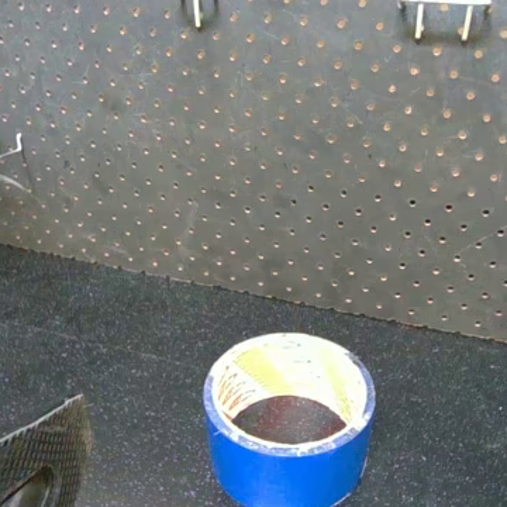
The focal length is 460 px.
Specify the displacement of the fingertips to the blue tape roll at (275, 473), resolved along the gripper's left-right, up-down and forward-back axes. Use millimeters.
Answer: Left: 17 millimeters, down: 124 millimeters, forward: 74 millimeters
